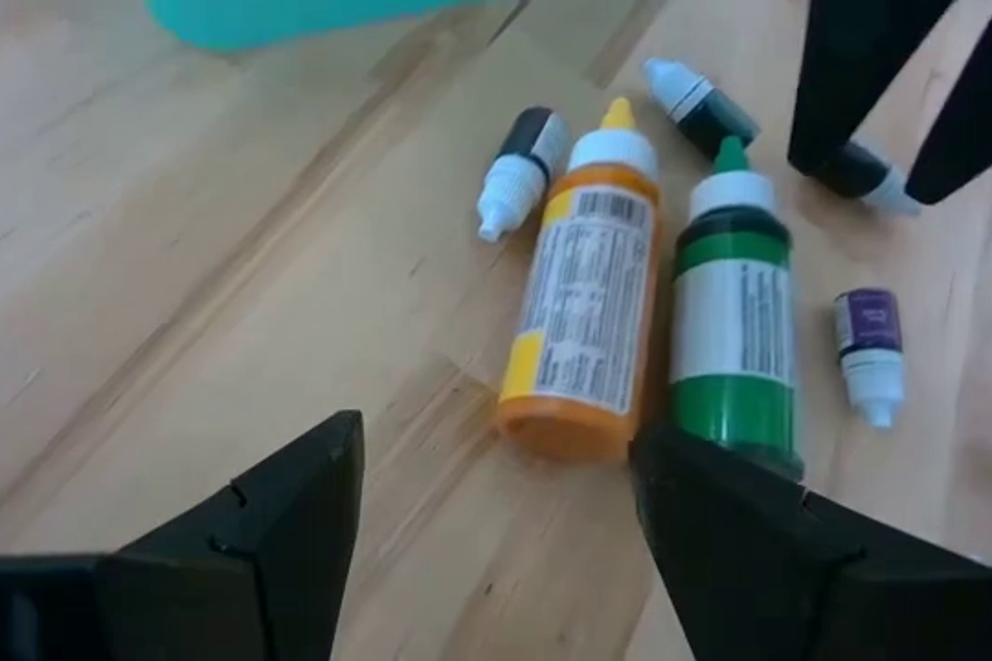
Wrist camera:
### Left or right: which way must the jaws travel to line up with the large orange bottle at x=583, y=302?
right

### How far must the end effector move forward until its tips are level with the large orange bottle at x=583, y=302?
1.8 inches

